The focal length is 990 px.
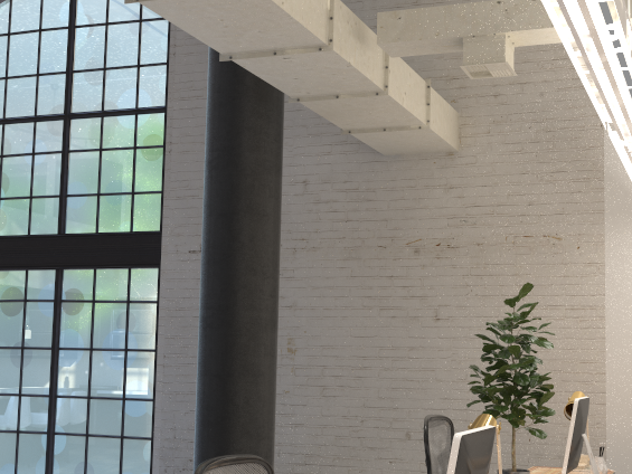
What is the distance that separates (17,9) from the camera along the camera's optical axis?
966 centimetres

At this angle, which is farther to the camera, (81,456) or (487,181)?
(81,456)

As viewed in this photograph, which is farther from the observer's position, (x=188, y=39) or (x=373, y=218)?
(x=188, y=39)

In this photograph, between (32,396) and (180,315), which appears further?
(32,396)

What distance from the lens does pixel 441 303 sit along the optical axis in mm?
7365

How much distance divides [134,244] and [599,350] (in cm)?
411

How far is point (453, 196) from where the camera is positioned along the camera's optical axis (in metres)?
7.43

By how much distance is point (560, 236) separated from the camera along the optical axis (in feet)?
23.2

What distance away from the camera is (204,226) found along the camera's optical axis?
6666 mm

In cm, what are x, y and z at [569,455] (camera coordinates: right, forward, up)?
(139, 535, -120)

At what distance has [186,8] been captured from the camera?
4.58 meters

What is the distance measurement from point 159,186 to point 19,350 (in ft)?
6.59

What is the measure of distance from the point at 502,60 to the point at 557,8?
1.22ft

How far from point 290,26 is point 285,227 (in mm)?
3301

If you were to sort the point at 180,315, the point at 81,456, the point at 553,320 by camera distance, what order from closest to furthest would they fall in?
the point at 553,320
the point at 180,315
the point at 81,456

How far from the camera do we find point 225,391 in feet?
20.9

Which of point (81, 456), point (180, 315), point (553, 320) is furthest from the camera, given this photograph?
point (81, 456)

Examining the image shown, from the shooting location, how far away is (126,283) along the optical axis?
8821 mm

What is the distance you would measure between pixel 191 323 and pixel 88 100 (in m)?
2.46

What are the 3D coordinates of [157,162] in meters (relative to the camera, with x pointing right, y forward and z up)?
(-1.39, 8.85, 0.65)

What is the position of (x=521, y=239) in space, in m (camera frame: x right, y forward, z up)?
(1.51, 7.19, -0.02)

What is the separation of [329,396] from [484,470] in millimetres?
4505

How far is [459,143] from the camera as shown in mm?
7463
